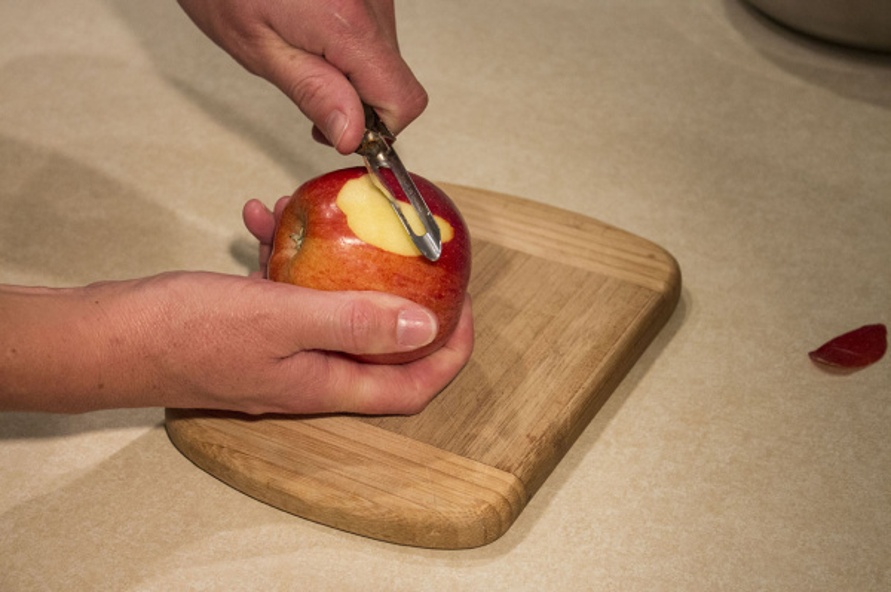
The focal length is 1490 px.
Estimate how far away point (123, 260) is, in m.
0.743
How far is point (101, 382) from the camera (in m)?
0.561
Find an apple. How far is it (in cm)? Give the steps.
Location: (373, 247)
Edge pixels: (284, 209), (467, 287)
Size in pixels = sqrt((467 - 284)^2 + (287 - 209)^2) = 199 px
Real size ≈ 8.0 cm
Distance = focal length * real size / size in pixels = 1490 * 8.0 / 199 = 59.9 cm
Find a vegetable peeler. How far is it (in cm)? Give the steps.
Location: (391, 160)
Edge pixels: (363, 104), (437, 258)
Size in pixels = sqrt((437 - 363)^2 + (258 - 104)^2) = 171 px
Real size ≈ 7.2 cm
Distance = focal length * real size / size in pixels = 1490 * 7.2 / 171 = 62.7 cm
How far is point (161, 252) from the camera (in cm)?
75.0
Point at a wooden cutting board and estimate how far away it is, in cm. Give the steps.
Location: (487, 411)
Edge pixels: (282, 509), (670, 255)
Size in pixels = sqrt((670 - 282)^2 + (509 - 255)^2) = 464 px
Real size ≈ 19.1 cm
Distance = focal length * real size / size in pixels = 1490 * 19.1 / 464 = 61.3 cm
